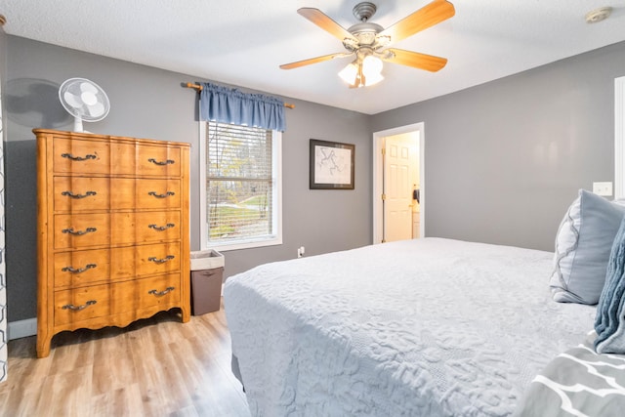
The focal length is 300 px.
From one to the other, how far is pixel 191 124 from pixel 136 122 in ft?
1.64

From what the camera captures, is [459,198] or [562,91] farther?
[459,198]

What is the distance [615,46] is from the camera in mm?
2416

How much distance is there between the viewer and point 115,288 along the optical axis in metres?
2.30

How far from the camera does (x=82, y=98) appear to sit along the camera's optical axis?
2.32 m

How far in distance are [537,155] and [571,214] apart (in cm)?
210

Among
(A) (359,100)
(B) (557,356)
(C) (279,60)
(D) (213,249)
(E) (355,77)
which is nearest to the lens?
(B) (557,356)

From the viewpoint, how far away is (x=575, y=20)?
2.10 m

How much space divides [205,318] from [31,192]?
1733 mm

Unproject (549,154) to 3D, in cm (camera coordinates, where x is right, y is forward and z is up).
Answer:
(223, 281, 51)

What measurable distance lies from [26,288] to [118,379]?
4.34 feet

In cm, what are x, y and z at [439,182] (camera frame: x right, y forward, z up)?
(158, 372, 33)

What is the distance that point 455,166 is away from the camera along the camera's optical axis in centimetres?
355

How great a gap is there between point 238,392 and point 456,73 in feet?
10.8

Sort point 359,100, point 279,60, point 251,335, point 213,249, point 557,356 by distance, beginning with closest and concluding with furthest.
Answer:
point 557,356 → point 251,335 → point 279,60 → point 213,249 → point 359,100

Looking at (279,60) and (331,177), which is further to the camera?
(331,177)

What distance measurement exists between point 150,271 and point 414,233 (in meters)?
3.98

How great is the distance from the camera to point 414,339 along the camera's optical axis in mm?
840

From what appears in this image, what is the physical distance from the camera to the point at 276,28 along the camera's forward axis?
217 centimetres

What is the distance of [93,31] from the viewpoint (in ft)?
7.29

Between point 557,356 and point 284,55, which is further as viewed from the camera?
point 284,55

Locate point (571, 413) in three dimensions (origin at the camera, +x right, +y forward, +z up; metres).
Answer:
(0.46, 0.53, -0.36)

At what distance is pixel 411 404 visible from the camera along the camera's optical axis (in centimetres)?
69
